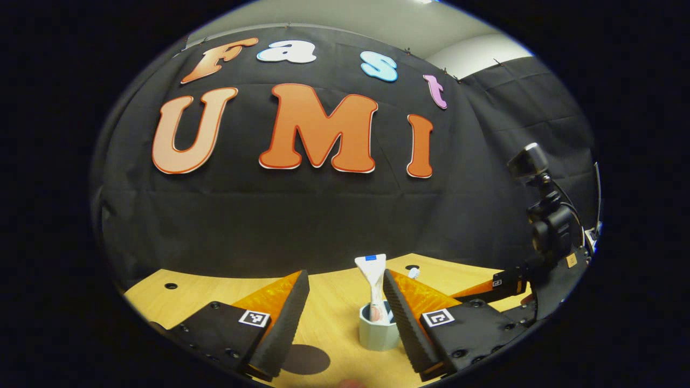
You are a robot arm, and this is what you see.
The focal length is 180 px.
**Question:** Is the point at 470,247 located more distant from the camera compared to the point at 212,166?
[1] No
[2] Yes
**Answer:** [2]

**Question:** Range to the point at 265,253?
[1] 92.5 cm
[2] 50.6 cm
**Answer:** [2]

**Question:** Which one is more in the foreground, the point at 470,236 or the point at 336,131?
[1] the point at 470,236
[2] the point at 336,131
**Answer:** [2]

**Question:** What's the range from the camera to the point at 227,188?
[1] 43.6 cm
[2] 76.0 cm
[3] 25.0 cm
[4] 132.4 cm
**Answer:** [1]

